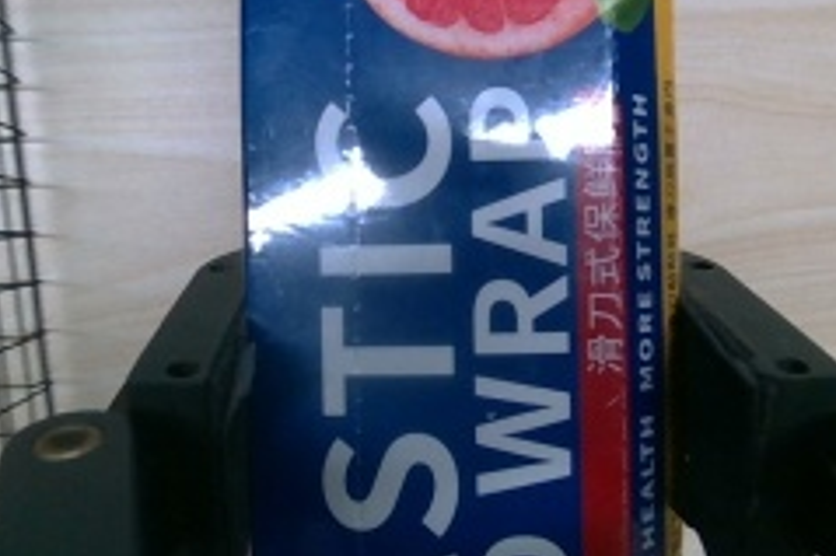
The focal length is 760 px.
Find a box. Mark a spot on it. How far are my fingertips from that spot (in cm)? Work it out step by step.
Where the fingertips would meet: at (446, 306), depth: about 11.4 cm
Box: at (459, 82), depth: about 7.4 cm
Forward = object depth - fingertip depth = 7.4 - 11.4 = -4.0 cm
Right of the fingertips: about -0.2 cm
Down from the fingertips: about -2.4 cm
Total distance = sqrt(forward^2 + right^2 + down^2) = sqrt((-4.0)^2 + (-0.2)^2 + (-2.4)^2) = 4.7 cm
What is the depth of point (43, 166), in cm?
20.0
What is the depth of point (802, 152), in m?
0.226
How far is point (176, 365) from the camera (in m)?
0.070
